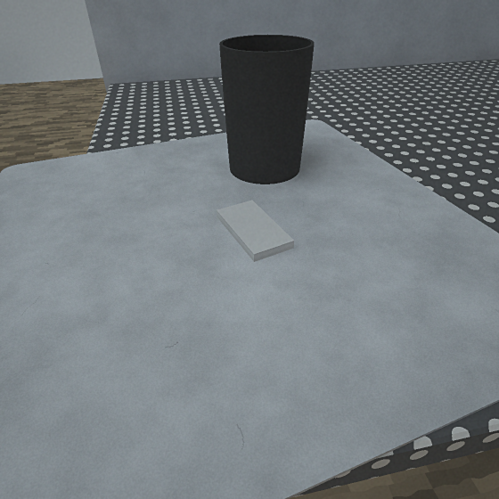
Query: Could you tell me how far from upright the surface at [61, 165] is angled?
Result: About 90°
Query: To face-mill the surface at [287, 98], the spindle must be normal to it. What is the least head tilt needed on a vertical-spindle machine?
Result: About 88°
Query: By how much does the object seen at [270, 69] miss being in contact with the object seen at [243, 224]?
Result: About 42 mm
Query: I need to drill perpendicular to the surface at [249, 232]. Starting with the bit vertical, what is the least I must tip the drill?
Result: About 0°
